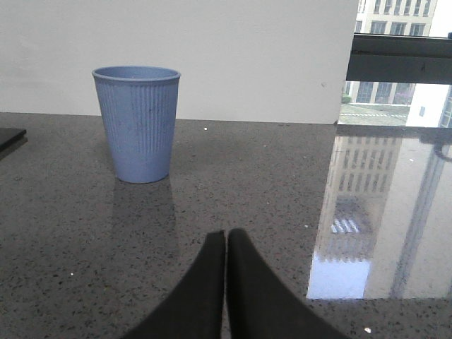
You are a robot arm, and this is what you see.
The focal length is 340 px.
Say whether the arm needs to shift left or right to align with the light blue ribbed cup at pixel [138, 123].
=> left
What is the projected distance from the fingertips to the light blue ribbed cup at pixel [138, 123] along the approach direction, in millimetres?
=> 210mm
